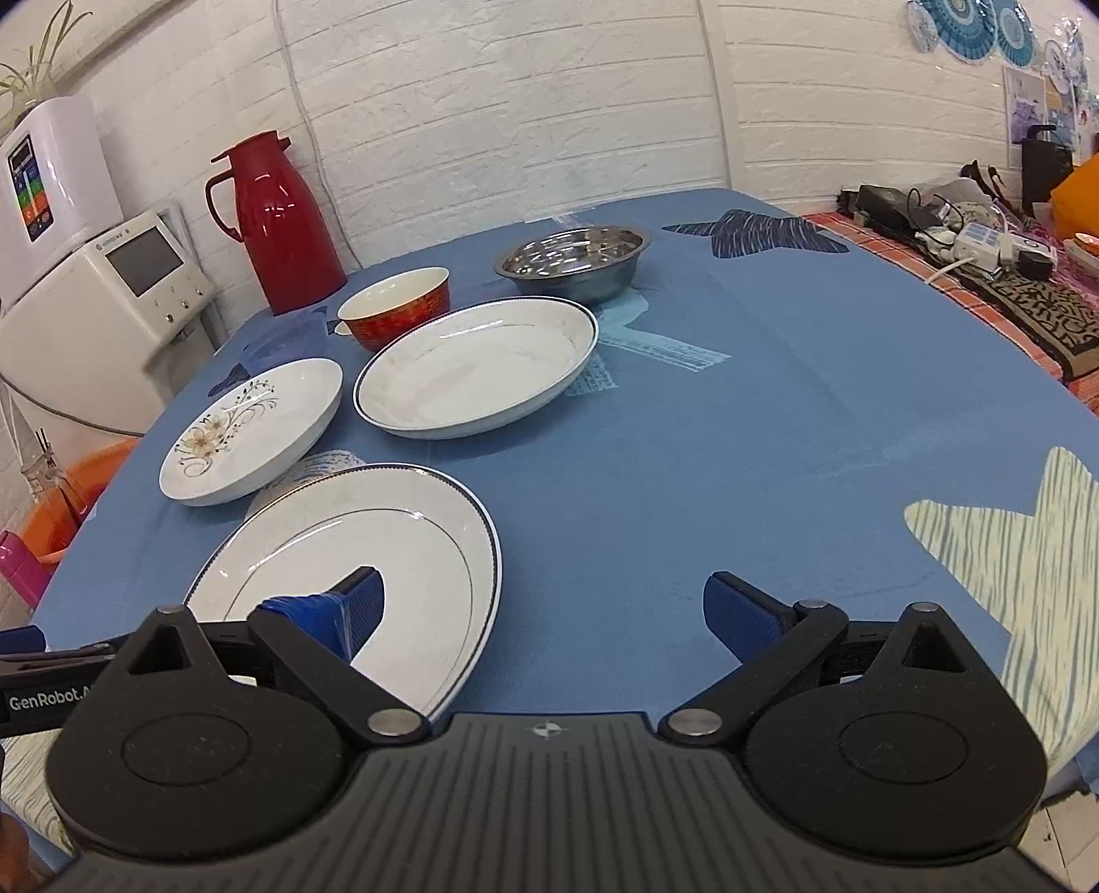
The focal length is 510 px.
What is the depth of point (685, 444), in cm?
27.7
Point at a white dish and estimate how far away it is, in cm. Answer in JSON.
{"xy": [253, 432], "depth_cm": 39.9}
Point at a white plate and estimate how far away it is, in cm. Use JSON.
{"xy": [474, 370], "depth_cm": 38.7}
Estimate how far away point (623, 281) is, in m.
0.43
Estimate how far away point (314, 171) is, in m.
0.71
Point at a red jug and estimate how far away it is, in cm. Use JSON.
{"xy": [284, 233], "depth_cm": 66.5}
